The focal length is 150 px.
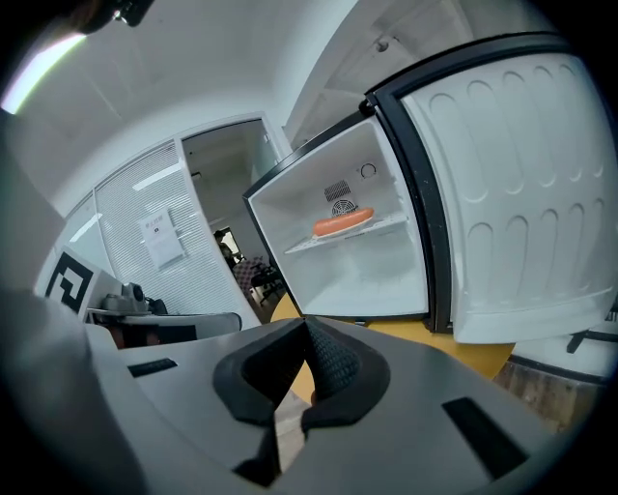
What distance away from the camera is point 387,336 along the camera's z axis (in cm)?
6.9

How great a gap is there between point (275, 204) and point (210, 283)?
1.137 m

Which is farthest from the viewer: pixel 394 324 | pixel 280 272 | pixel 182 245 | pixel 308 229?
pixel 182 245

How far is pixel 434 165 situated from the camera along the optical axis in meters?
0.142

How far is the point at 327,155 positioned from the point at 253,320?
1503 millimetres

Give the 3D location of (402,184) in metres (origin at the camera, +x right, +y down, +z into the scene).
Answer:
(0.159, -0.105, 0.210)

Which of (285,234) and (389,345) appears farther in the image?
(285,234)

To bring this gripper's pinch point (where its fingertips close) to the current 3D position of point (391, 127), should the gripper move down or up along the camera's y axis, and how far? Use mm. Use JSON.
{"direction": "up", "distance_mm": 219}

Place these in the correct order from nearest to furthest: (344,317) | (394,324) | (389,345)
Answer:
(389,345)
(394,324)
(344,317)

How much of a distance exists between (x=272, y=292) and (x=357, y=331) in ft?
8.849

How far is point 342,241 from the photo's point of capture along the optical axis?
531 millimetres

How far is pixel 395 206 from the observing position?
39.3cm

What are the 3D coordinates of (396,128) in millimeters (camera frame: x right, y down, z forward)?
(119, -158, 145)

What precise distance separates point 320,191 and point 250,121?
153.7cm

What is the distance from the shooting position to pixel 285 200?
513 mm

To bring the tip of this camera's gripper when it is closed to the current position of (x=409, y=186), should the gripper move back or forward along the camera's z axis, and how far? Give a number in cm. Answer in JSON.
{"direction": "forward", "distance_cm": 7.4}

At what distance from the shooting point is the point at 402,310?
0.298m

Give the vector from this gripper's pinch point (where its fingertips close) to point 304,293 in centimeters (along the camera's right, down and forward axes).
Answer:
(-0.4, 11.1, 38.3)

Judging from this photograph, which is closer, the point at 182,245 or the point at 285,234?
the point at 285,234

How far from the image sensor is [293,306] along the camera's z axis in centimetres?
62.8

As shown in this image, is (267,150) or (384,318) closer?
(384,318)

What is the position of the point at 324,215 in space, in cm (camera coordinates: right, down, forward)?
(6.3, -11.4, 52.6)

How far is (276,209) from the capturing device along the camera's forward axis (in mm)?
475

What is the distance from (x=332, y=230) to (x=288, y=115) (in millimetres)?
1582

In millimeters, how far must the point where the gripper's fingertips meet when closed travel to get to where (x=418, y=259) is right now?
259

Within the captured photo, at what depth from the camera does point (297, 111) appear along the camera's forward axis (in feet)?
3.836

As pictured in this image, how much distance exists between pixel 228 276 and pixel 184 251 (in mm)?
457
